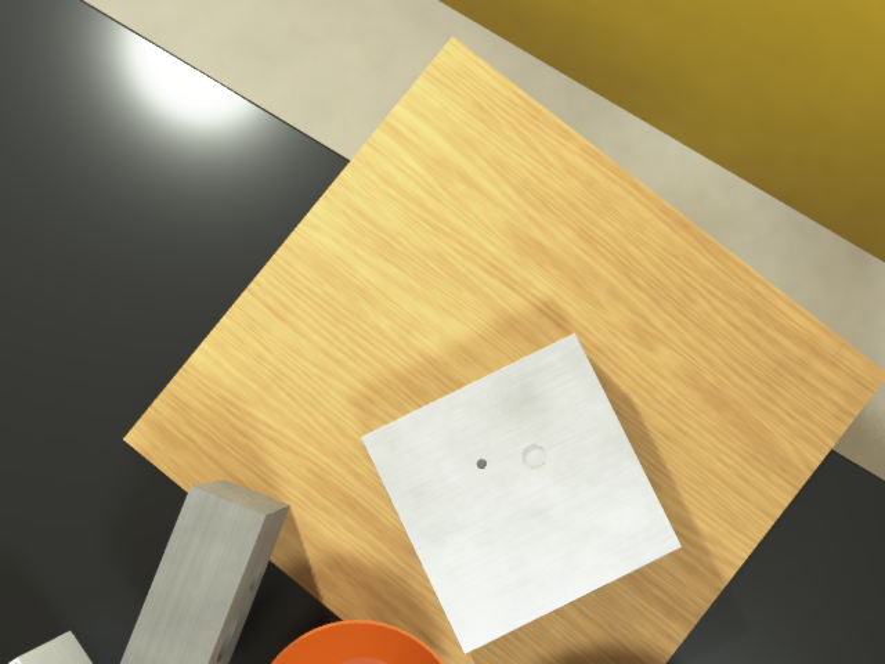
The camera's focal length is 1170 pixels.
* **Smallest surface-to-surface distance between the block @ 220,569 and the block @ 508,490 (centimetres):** 7.5
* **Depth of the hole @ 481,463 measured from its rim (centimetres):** 0.9
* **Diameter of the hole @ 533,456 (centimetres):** 1.8
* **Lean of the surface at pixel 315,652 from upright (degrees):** 34
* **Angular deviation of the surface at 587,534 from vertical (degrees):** 90
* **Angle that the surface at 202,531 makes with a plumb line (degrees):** 90
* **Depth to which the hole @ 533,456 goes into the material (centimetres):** 0.3
